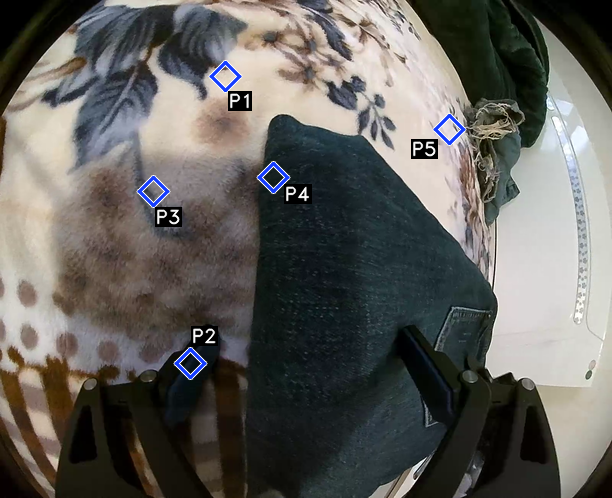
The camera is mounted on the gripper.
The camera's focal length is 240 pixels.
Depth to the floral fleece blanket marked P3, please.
7.6 centimetres
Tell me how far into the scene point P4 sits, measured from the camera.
10.3 centimetres
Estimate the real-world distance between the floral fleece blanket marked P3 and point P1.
6.7 centimetres
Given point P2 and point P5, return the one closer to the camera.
Point P2
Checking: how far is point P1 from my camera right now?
8.4 centimetres
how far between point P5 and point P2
39.6 centimetres
